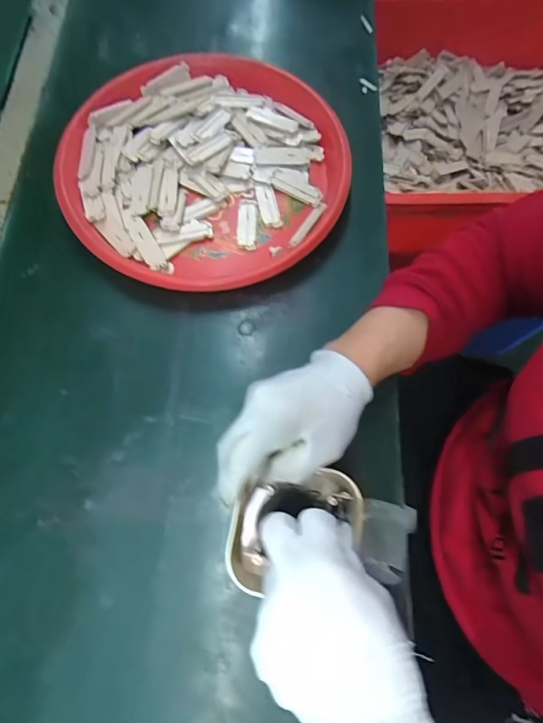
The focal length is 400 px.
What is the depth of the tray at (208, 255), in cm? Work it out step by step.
Edge pixels: (53, 171), (352, 171)
Physical span ≈ 31.3 cm
Span in pixels = 352 − 53 = 299 px
Depth = focal length × physical span / span in pixels = 400 × 31.3 / 299 = 41.9 cm
